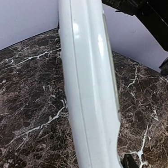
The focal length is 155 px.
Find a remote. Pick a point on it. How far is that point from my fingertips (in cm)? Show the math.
Where the fingertips would meet: pixel (108, 161), depth ≈ 9.2 cm
Remote: pixel (87, 83), depth ≈ 5.9 cm
Forward = object depth − fingertip depth = 5.9 − 9.2 = -3.3 cm
Right of the fingertips ≈ -0.9 cm
Down from the fingertips ≈ -5.2 cm
Distance = √(forward² + right² + down²) = √((-3.3)² + (-0.9)² + (-5.2)²) = 6.2 cm
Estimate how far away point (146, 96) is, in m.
0.500
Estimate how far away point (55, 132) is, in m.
0.322
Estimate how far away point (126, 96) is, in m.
0.476
